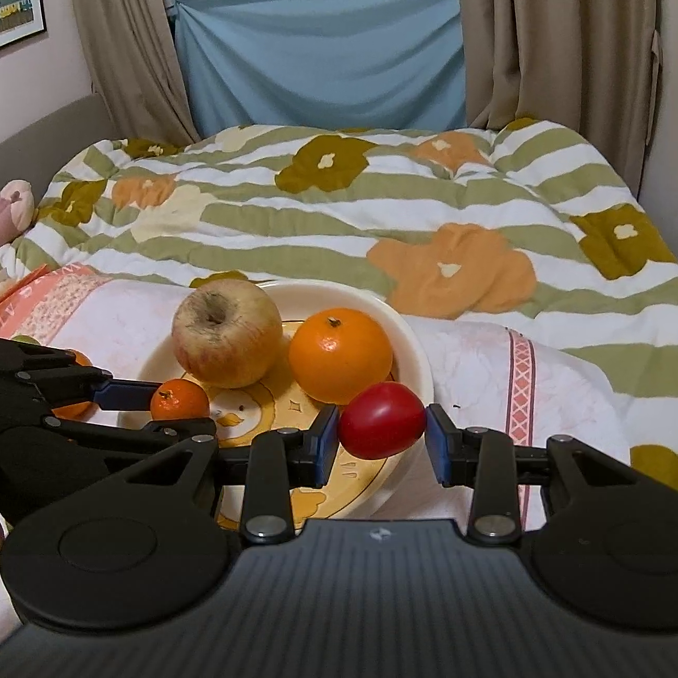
Which sits further from the lens, the red tomato or the apple located at column 227, row 330?

The apple.

What width must the gripper clear to close on the red tomato, in meters?

About 0.032 m.

